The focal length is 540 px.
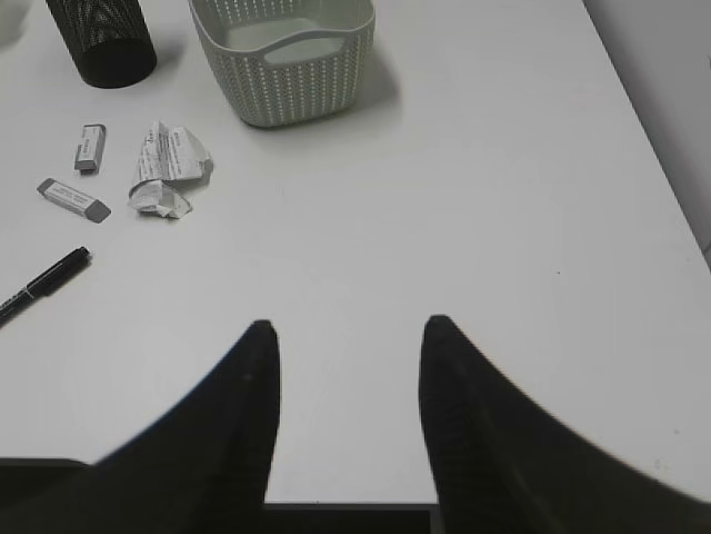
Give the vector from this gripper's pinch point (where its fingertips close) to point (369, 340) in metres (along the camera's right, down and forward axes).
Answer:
(0.009, 0.039, 0.250)

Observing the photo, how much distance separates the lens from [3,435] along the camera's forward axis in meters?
0.337

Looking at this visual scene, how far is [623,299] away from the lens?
390 mm

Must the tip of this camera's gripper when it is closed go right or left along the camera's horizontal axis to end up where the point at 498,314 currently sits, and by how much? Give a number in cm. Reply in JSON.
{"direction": "right", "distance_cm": 10.0}

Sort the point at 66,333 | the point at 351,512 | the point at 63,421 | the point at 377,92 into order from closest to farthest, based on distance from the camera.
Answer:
the point at 351,512, the point at 63,421, the point at 66,333, the point at 377,92

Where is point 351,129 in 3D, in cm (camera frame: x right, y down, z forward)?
(-0.6, -10.8, 50.4)

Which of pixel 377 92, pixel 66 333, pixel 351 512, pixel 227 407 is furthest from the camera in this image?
pixel 377 92

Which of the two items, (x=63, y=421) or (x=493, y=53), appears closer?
(x=63, y=421)

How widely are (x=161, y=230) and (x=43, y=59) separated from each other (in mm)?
283

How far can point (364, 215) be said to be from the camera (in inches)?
17.31

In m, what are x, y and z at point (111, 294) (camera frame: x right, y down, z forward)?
(-0.178, 0.034, 0.397)

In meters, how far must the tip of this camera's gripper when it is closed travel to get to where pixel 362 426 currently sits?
0.232

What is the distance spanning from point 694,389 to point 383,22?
46.4cm

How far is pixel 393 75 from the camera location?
552 mm

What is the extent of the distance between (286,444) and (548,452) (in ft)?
0.930

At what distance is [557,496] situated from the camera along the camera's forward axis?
6.1cm

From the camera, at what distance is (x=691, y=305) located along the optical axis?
0.387 meters

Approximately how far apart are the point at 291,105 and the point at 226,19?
0.182 meters

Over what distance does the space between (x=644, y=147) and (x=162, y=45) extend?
0.488 metres

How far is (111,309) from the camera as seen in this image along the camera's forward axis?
15.33 inches

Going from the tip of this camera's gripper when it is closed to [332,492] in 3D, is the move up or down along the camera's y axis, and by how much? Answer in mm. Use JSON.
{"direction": "down", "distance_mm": 115}

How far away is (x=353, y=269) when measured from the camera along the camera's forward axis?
0.407 metres

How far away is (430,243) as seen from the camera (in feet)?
1.384

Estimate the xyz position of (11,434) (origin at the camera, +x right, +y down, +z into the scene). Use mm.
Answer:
(-213, 115, 337)

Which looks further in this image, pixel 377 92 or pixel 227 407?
pixel 377 92

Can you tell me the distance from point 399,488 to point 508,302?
0.150 metres

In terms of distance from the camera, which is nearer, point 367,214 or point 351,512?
point 351,512
